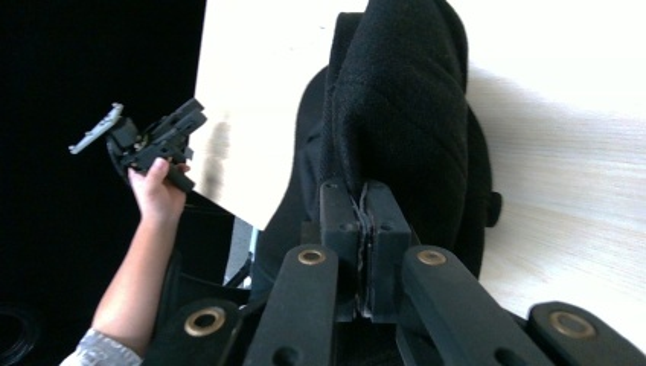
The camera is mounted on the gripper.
Question: Between the spot at pixel (x=31, y=78) and the spot at pixel (x=616, y=154), how far is it (cm)? Roughly is fine.
Answer: 135 cm.

Question: Give me the depth of the spot at pixel (x=616, y=154). Use cm. Roughly is fine.
Answer: 18 cm.

Question: Camera-to-spot at pixel (x=31, y=78) range (cm)? Roughly is fine.
Answer: 99 cm.

Question: Say how much deeper the spot at pixel (x=101, y=23) sits than the spot at pixel (x=623, y=177). Use cm. Roughly is fine.
Answer: 89 cm.

Question: Distance of the spot at pixel (x=377, y=264) from the lens (cm)? Roughly is fine.
Answer: 8 cm.

Question: depth of the spot at pixel (x=594, y=78)
Use cm. Roughly is fine.
Answer: 19 cm.

